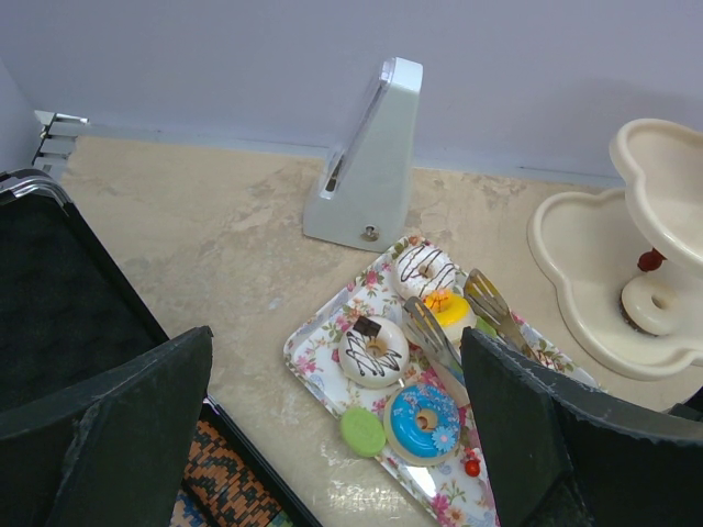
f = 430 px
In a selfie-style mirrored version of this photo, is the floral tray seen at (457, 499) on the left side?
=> Yes
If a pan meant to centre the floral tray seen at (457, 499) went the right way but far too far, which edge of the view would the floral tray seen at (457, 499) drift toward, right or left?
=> Left
